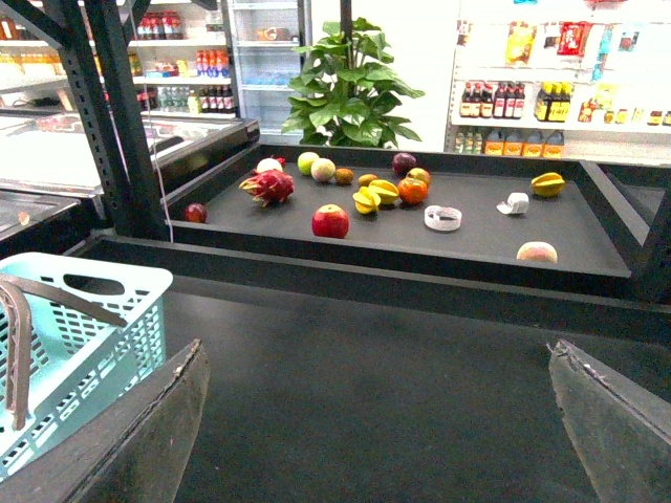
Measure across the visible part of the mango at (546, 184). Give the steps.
Physical size ≈ 9.3 cm
Opposite edges: (531, 184), (564, 184)
Apparent size = 564 - 531 = 33 px
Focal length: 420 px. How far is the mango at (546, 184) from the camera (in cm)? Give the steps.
Distance from the camera = focal length × physical size / apparent size = 420 × 9.3 / 33 = 118.4 cm
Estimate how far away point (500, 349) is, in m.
0.690
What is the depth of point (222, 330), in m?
0.751
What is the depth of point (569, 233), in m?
1.064
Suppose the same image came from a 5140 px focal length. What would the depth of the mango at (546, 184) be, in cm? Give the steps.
Distance from the camera = focal length × physical size / apparent size = 5140 × 9.3 / 33 = 1448.5 cm
